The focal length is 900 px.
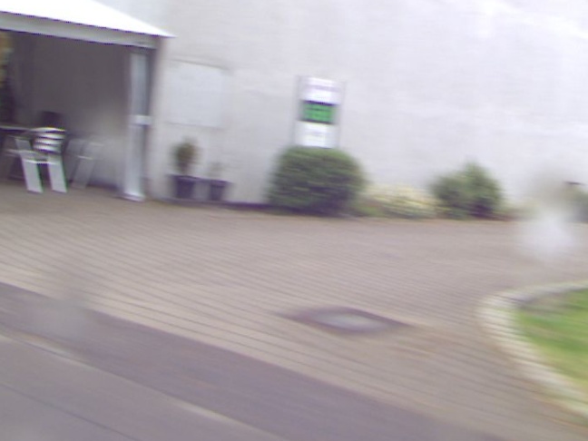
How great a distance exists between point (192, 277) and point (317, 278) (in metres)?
1.18

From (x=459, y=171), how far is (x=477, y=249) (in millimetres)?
5046

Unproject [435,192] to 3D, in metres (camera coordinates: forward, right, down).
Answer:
(14.88, 2.38, -0.45)

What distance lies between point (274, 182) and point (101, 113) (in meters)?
2.58

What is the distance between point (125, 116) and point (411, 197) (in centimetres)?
468

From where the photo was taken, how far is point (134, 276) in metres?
7.58

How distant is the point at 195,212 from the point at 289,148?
2550mm

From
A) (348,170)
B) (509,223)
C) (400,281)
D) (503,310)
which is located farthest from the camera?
(509,223)

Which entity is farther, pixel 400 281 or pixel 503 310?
pixel 400 281

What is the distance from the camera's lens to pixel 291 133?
1378 centimetres

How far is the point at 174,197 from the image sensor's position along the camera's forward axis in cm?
1244

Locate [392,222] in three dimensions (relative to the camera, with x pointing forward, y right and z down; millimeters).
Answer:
(13414, 1499, 29)

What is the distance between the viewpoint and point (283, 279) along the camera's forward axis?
26.6 ft

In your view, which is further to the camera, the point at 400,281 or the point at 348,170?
the point at 348,170

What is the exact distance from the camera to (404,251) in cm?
1064

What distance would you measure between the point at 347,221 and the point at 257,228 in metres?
2.06

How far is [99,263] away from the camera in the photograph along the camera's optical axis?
8019 mm

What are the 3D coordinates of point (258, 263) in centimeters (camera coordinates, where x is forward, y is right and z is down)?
(878, -33, 39)

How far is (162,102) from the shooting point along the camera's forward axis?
40.3 feet

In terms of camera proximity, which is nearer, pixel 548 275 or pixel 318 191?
pixel 548 275

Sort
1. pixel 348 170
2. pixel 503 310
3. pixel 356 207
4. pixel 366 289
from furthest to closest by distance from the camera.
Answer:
pixel 356 207 > pixel 348 170 > pixel 366 289 > pixel 503 310

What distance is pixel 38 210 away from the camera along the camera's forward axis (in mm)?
10461

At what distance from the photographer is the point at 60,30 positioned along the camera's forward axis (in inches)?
425
